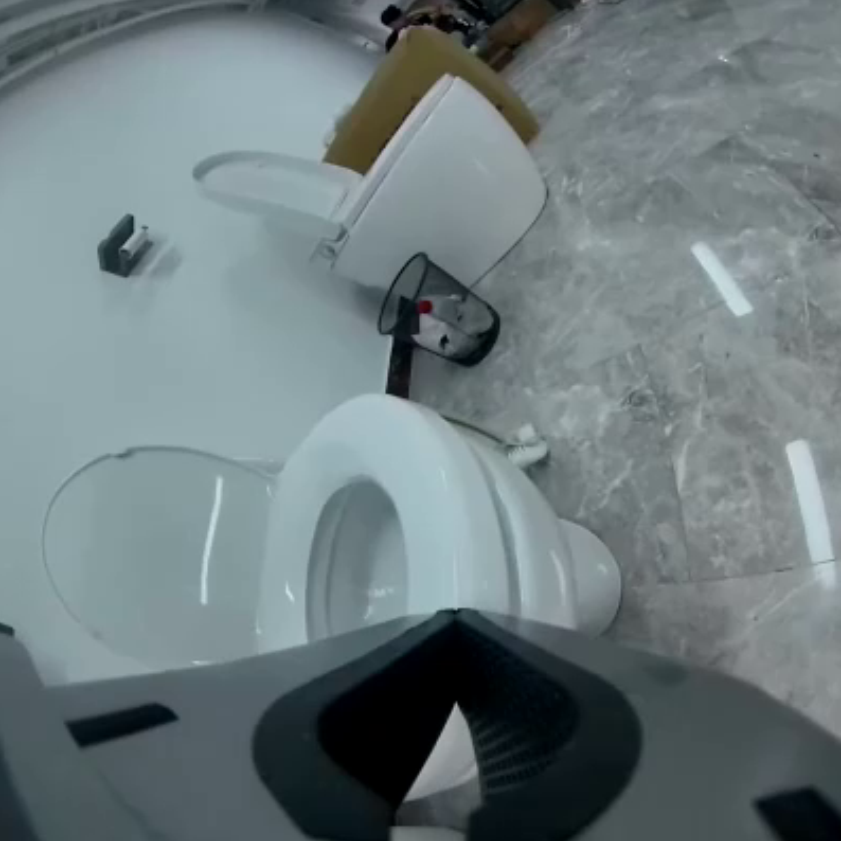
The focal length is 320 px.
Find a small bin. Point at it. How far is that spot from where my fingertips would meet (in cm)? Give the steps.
Where the fingertips would meet: at (438, 612), depth: about 10.7 cm
Small bin: at (433, 314), depth: about 74.8 cm
Forward = object depth - fingertip depth = 74.8 - 10.7 = 64.1 cm
Right of the fingertips: about -5.4 cm
Down from the fingertips: about -42.0 cm
Straight-line distance = sqrt(forward^2 + right^2 + down^2) = sqrt(64.1^2 + (-5.4)^2 + (-42.0)^2) = 76.8 cm
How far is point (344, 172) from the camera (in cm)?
91.2
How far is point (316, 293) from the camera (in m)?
1.07
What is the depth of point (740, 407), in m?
0.36
